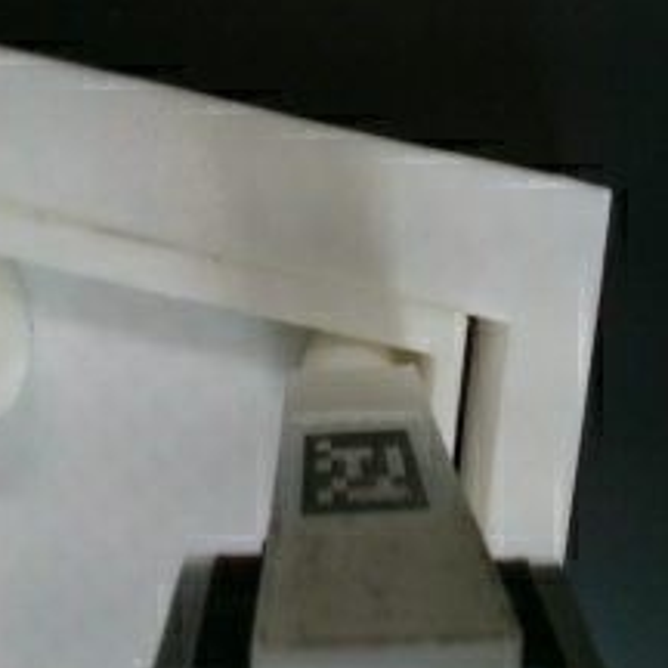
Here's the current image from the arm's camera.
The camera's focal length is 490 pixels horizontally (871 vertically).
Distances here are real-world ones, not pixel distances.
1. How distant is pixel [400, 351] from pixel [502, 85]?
52 millimetres.
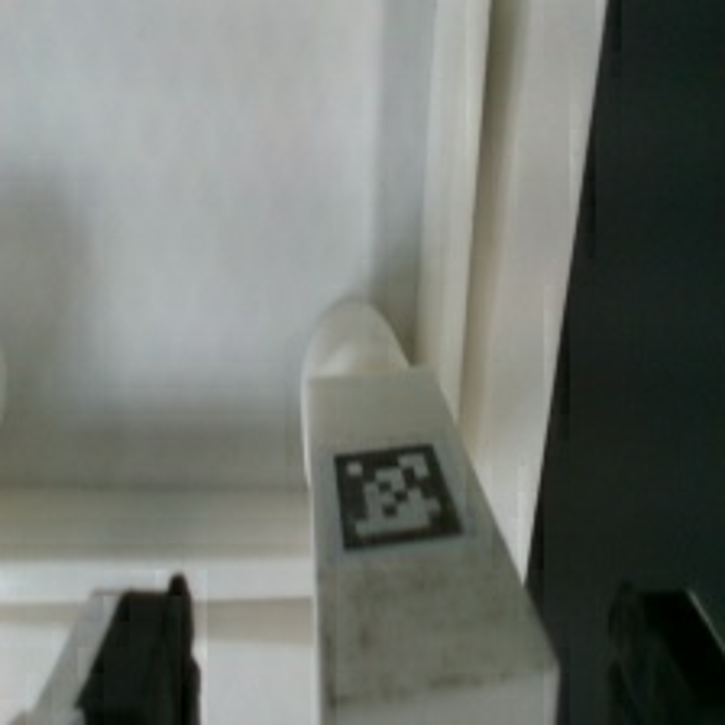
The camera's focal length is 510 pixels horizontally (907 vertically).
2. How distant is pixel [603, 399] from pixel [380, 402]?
105 millimetres.
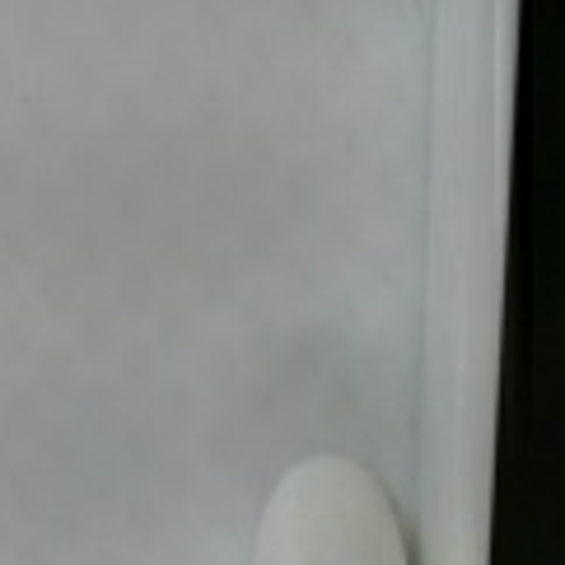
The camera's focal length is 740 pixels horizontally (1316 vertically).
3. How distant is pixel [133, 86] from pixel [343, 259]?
46 millimetres.
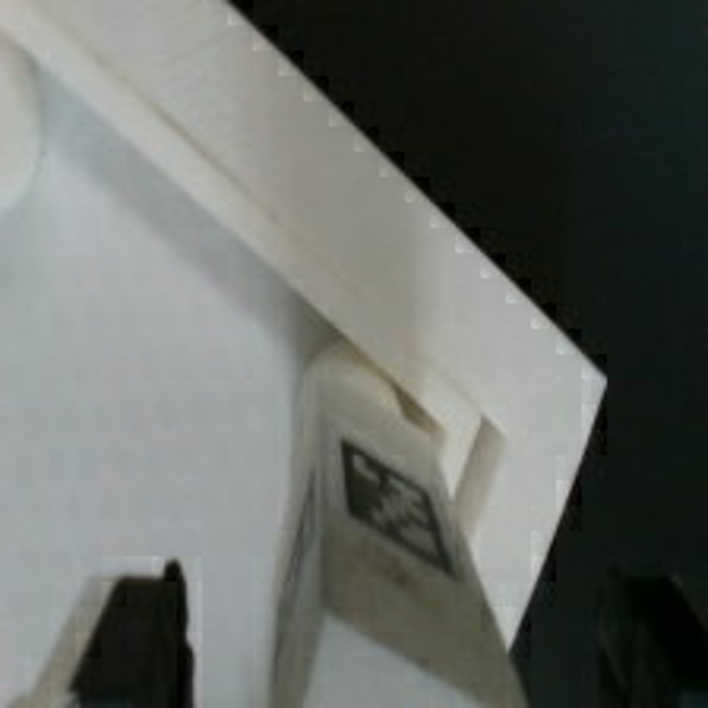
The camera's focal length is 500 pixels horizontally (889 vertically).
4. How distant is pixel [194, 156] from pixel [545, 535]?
108 millimetres.
